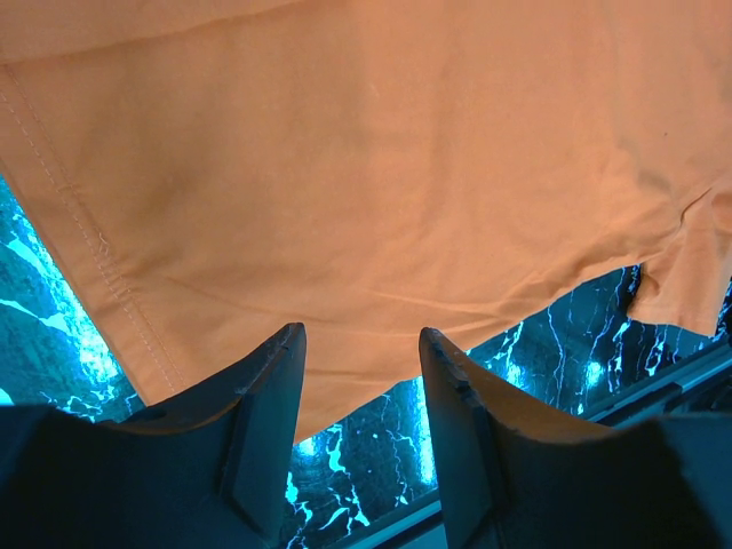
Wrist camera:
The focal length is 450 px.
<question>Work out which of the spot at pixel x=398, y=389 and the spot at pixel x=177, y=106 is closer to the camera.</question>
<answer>Of the spot at pixel x=398, y=389 and the spot at pixel x=177, y=106, the shallower in depth is the spot at pixel x=177, y=106.</answer>
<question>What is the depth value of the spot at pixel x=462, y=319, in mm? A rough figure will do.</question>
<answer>The range from the camera to the spot at pixel x=462, y=319 is 297 millimetres.</answer>
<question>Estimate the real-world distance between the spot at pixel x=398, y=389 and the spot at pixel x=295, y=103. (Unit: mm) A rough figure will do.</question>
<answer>The spot at pixel x=398, y=389 and the spot at pixel x=295, y=103 sit about 188 millimetres from each other.</answer>
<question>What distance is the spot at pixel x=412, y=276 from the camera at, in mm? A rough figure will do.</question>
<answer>The range from the camera to the spot at pixel x=412, y=276 is 268 millimetres.</answer>
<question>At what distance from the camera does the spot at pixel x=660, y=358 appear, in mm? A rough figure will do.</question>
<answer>The photo places the spot at pixel x=660, y=358 at a depth of 454 millimetres.</answer>
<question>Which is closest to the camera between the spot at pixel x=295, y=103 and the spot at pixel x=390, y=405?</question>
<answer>Of the spot at pixel x=295, y=103 and the spot at pixel x=390, y=405, the one in front from the camera's view is the spot at pixel x=295, y=103.</answer>
